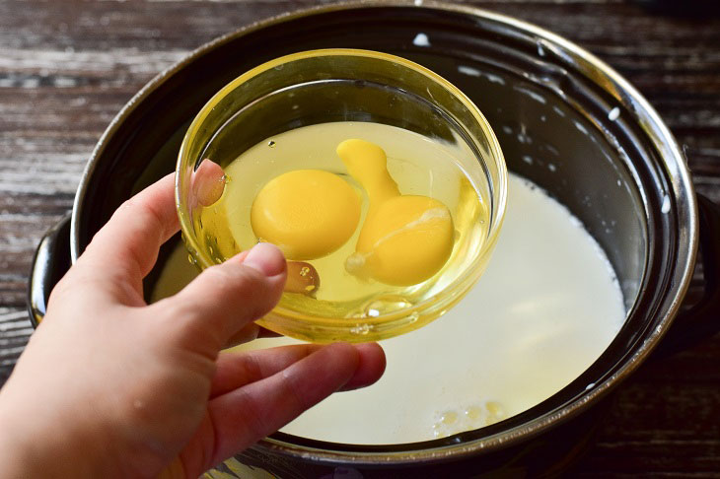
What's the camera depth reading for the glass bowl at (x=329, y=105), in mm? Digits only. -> 483
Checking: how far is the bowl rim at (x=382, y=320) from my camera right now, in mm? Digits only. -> 388
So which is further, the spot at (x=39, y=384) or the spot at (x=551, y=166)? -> spot at (x=551, y=166)
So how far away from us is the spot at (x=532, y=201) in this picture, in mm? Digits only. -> 538
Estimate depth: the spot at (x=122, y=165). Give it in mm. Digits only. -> 466
